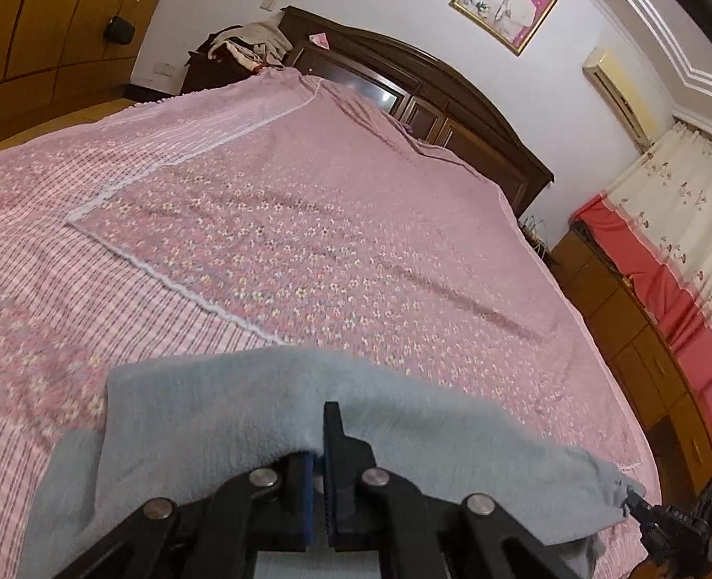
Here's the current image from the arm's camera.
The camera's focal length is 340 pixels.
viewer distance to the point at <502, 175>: 2161 mm
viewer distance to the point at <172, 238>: 285 mm
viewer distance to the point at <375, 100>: 1875 mm
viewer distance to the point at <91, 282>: 204 mm
